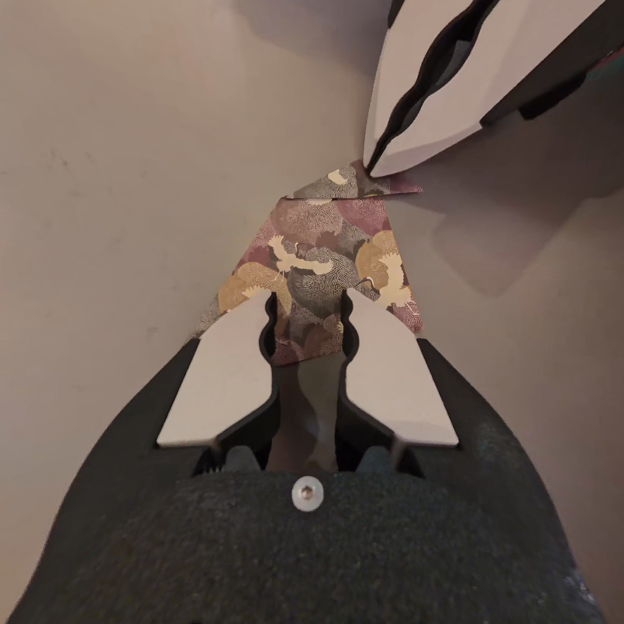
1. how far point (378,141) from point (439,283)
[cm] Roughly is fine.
8 centimetres.
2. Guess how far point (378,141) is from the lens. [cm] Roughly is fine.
14 centimetres.
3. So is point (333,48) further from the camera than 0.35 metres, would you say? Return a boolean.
False
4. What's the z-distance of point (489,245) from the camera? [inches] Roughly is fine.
6 inches.
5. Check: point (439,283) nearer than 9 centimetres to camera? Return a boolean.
False
